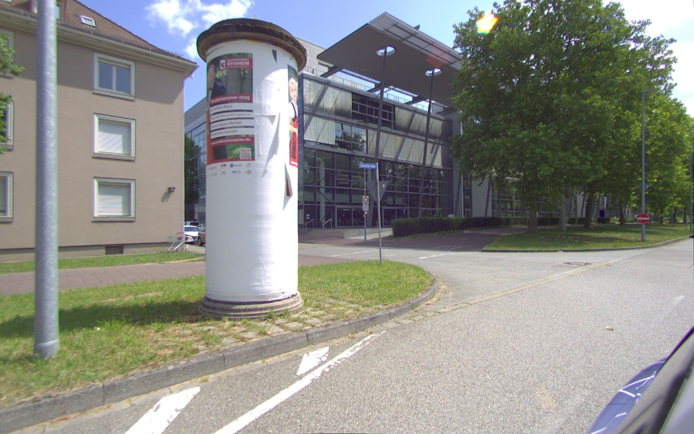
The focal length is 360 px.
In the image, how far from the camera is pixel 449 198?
56.6 m

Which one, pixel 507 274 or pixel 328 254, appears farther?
pixel 328 254

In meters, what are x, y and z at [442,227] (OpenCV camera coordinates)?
(9.32, 1.28, 33.24)

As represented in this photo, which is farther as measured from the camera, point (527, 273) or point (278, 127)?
point (527, 273)

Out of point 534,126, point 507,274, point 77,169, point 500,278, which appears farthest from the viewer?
point 534,126

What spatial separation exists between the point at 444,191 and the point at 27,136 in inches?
2026

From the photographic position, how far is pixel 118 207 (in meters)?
18.1

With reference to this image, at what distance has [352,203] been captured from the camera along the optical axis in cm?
4223

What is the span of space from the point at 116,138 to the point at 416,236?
838 inches

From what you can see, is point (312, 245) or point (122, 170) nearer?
point (122, 170)

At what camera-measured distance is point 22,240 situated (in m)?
15.6

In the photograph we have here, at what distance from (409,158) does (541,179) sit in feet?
89.0

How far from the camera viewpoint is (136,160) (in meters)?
18.5

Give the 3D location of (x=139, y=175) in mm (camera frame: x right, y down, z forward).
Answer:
(-10506, -1832, 18595)

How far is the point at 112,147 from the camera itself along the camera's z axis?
59.2ft

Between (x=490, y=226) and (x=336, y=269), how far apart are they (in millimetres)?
30808

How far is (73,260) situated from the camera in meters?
13.8

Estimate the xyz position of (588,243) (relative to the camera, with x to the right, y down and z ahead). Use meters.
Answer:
(13.06, 1.56, 19.04)

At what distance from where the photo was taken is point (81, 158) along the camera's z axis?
17028mm

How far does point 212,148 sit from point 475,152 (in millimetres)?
27194

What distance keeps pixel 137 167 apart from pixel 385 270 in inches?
597

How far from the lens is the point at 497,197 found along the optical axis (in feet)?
215

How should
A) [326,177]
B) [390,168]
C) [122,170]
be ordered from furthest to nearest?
[326,177]
[390,168]
[122,170]
